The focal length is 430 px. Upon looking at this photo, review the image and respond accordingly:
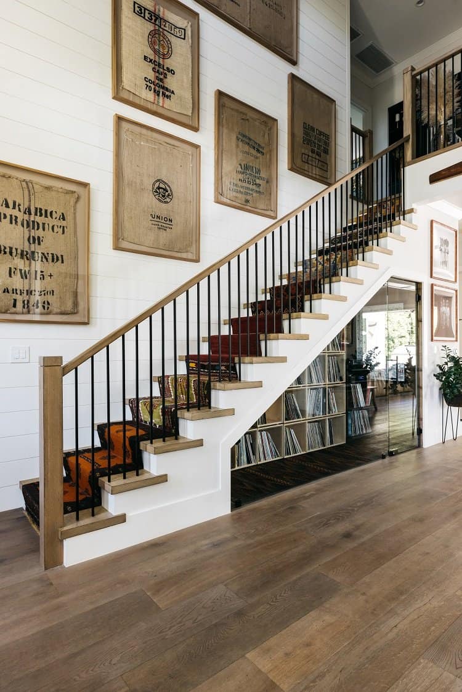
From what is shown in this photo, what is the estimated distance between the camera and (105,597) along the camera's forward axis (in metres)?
1.99

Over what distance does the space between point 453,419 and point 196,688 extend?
492 centimetres

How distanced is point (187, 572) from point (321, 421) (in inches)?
112

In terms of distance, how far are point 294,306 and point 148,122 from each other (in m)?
2.09

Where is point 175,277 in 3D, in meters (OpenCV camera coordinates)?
(-0.51, -0.63, 3.91)

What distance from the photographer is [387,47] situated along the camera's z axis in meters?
6.85

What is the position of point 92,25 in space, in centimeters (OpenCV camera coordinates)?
(-112, -259, 344)

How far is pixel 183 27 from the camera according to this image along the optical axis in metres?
4.02

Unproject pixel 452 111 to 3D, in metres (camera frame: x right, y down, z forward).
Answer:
(2.37, -2.51, 4.55)

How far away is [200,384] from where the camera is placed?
121 inches

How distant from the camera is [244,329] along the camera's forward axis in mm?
3838

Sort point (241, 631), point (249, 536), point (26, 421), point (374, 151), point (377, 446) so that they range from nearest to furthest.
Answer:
point (241, 631) → point (249, 536) → point (26, 421) → point (377, 446) → point (374, 151)

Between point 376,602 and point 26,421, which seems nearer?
point 376,602

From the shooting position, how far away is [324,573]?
2.18 m

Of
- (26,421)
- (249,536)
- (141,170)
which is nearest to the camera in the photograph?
(249,536)

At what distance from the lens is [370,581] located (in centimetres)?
211

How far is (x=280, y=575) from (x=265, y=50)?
203 inches

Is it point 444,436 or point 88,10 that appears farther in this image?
point 444,436

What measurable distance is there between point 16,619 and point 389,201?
5.48 m

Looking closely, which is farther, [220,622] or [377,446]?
[377,446]

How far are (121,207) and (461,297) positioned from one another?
5.41 m

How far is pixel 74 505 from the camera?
2500 millimetres

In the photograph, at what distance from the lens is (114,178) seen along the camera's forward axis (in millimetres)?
3504
